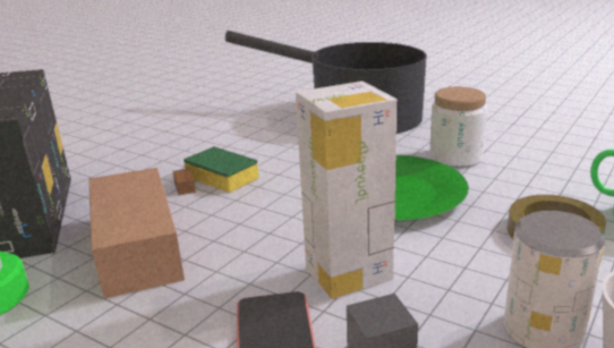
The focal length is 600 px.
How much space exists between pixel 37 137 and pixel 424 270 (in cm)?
46.8

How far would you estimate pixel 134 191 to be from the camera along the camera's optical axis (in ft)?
2.34

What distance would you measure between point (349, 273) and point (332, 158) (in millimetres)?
130

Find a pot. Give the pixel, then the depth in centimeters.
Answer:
(360,57), 113.7 centimeters

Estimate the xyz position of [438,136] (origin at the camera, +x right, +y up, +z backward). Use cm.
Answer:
(19.4, 5.5, -86.3)

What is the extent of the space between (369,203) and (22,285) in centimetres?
36.0

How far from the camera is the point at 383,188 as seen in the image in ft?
1.88

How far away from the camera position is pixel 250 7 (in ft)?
7.18

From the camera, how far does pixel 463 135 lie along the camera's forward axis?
0.84m

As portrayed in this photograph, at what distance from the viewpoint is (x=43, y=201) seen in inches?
27.46

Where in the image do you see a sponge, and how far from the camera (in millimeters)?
(222, 169), 832 millimeters

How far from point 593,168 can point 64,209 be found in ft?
2.24

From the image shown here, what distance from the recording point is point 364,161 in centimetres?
55.2

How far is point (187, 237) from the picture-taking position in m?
0.73

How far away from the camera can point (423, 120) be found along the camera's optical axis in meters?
1.06

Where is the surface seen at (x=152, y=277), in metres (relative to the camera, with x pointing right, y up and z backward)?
(-0.159, -0.107, -0.632)
